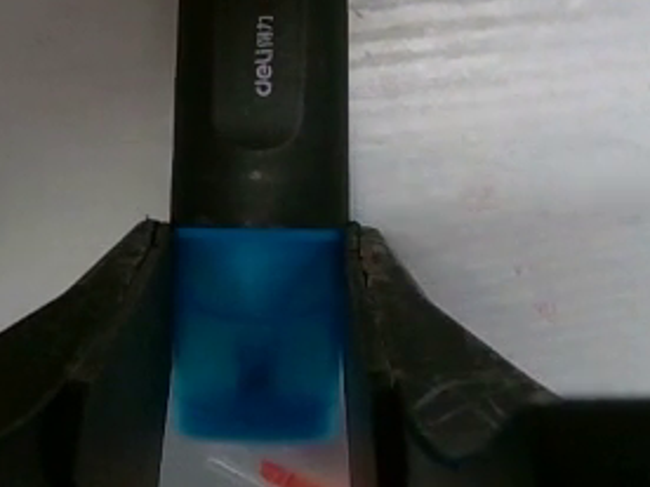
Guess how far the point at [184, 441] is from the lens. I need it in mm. The point at [184, 441] sits about 83 millimeters away.
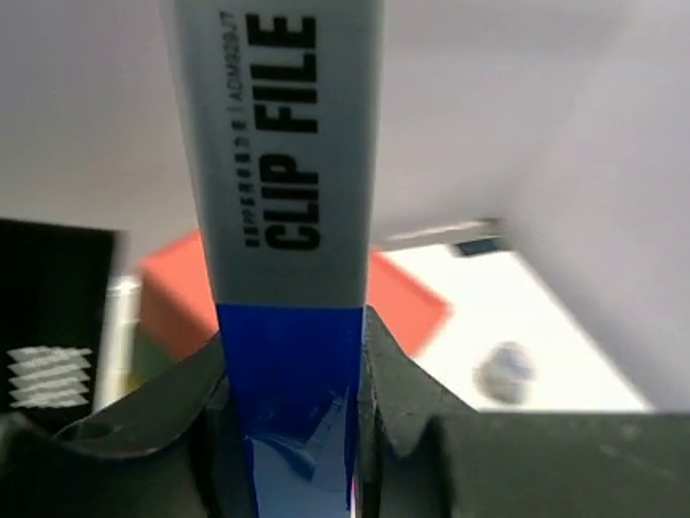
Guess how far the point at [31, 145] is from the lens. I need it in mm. The point at [31, 145] sits about 570 millimeters away.
